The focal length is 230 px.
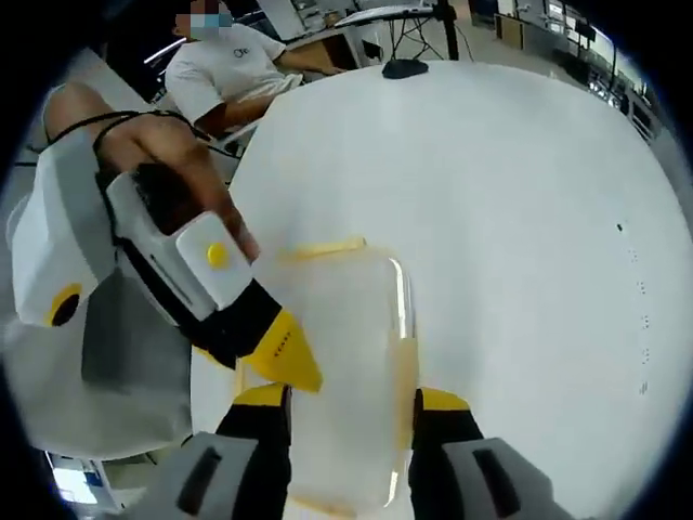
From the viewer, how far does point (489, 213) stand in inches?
7.55

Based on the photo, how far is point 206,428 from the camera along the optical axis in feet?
0.68

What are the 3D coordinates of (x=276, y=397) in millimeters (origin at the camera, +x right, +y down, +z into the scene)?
(-32, 55, 90)

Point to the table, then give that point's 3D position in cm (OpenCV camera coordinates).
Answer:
[520,195], at (18.9, -8.8, 18.6)

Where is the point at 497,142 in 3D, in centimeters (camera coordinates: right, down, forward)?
(19.8, -17.6, 21.4)

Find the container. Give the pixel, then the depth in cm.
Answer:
[340,368], 19.0 cm

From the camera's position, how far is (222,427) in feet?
0.20

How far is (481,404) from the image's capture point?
143 mm

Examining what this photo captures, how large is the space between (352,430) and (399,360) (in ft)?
0.25

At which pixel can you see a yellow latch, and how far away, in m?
[319,250], 0.235 m

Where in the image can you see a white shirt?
[233,70]

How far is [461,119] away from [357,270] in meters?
0.27

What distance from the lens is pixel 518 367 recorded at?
0.14 meters

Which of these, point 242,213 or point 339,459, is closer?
point 339,459

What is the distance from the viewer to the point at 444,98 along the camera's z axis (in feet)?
0.88

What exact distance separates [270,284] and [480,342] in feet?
0.71

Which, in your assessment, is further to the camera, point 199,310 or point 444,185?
point 444,185

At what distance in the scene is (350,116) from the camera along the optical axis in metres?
0.31

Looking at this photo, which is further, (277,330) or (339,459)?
(339,459)

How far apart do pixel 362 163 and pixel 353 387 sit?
0.821 feet

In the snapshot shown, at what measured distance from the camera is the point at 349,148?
0.28m
